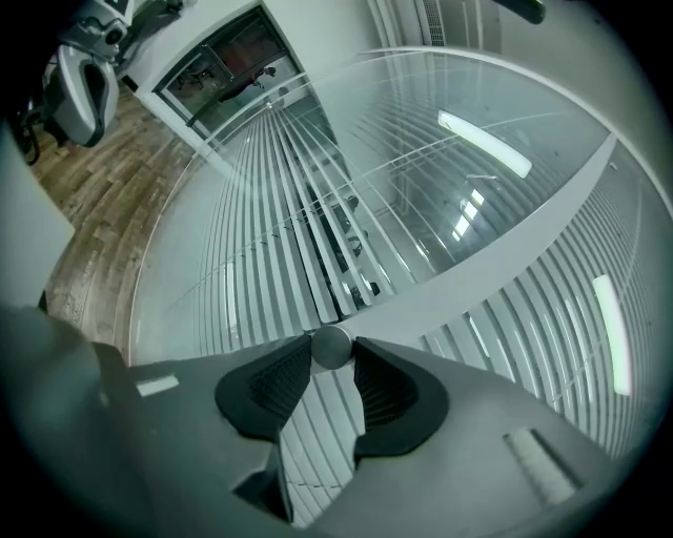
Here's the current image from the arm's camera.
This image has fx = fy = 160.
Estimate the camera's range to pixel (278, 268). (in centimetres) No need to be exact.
Approximately 20 centimetres
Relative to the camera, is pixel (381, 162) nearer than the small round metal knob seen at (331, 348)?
No
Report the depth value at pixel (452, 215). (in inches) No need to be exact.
Approximately 6 inches
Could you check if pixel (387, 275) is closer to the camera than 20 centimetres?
Yes
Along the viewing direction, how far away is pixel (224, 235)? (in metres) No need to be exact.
Approximately 0.28 metres
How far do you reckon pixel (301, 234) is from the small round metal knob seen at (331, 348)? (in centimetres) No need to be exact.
Approximately 15 centimetres
